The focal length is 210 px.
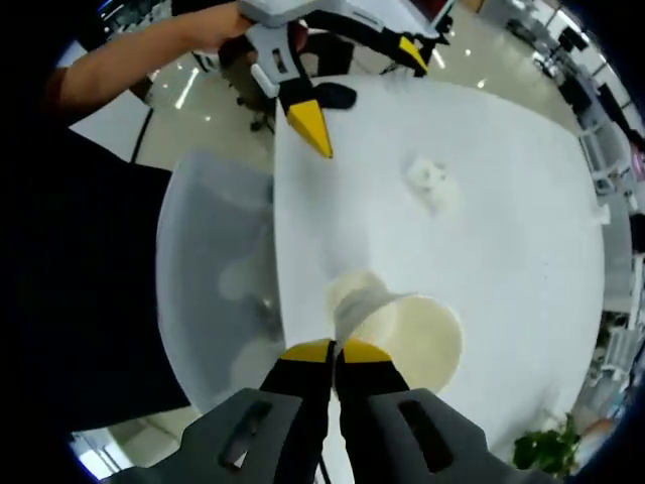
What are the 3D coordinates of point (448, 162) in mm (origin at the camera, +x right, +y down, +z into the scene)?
(224, -159, 346)

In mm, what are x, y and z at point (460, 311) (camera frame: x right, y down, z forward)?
(229, 117, 322)

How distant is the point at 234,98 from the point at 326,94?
1.385 metres

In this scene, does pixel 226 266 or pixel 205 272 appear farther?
pixel 226 266

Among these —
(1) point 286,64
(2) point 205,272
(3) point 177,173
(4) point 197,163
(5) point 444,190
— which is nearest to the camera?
(1) point 286,64

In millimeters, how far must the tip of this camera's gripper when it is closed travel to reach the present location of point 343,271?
209

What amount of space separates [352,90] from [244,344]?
0.519 m

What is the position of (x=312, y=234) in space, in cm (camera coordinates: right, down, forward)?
(-3.1, -1.8, 34.2)

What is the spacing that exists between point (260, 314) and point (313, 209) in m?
0.203

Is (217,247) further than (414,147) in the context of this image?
No

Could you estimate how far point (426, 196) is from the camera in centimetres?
33.4

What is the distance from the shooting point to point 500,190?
33.8 centimetres

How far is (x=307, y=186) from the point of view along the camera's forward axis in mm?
350

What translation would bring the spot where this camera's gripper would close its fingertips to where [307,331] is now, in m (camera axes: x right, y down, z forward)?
(-0.051, 0.084, 0.201)

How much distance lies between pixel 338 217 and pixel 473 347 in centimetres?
35.9

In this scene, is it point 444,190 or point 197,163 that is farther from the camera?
point 444,190

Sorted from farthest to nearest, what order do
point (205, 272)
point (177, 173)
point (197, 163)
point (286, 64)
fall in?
point (205, 272)
point (197, 163)
point (177, 173)
point (286, 64)

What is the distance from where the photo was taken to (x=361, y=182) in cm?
34.7

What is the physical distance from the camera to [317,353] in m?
0.097

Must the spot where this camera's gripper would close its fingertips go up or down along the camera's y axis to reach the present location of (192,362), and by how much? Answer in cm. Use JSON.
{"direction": "down", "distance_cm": 10.9}

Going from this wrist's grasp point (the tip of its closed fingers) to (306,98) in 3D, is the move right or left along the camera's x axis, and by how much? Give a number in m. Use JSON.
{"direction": "left", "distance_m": 0.031}

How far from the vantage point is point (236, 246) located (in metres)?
0.315

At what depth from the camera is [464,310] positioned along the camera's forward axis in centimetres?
32.2

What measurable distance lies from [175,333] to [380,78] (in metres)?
0.610

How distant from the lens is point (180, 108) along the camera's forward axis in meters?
1.226

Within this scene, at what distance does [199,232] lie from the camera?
10.01 inches

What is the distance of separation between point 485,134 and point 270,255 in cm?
53.7
